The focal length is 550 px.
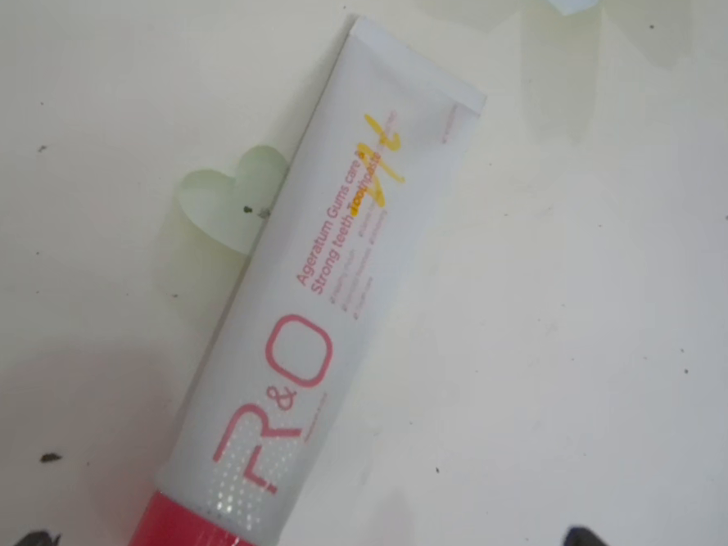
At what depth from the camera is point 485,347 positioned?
167mm

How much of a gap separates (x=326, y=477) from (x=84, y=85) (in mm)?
118

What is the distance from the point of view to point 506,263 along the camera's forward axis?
0.174m

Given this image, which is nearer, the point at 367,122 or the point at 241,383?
the point at 241,383

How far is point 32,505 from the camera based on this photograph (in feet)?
0.394

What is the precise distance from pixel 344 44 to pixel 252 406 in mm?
103

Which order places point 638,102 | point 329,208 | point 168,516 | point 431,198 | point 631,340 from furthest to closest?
1. point 638,102
2. point 631,340
3. point 431,198
4. point 329,208
5. point 168,516

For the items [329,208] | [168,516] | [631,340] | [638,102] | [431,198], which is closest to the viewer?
[168,516]

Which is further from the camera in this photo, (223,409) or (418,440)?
(418,440)

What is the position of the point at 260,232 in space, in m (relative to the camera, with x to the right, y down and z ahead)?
(-0.030, -0.011, 0.152)

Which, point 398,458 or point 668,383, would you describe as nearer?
point 398,458

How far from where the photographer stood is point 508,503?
15.9 centimetres

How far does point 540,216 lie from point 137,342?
127 mm

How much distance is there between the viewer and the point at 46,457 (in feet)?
0.401

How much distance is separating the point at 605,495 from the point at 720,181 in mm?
120

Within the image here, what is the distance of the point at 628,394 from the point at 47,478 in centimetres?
16.6

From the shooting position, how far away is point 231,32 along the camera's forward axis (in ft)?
0.527

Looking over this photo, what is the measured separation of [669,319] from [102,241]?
0.179m

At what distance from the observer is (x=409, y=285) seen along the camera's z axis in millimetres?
161

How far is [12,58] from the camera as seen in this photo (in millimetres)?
139

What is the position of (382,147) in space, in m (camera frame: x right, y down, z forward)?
(0.004, -0.033, 0.153)

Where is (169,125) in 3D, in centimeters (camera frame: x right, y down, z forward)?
(-5.5, -3.9, 14.9)

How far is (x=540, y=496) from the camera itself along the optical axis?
163 millimetres
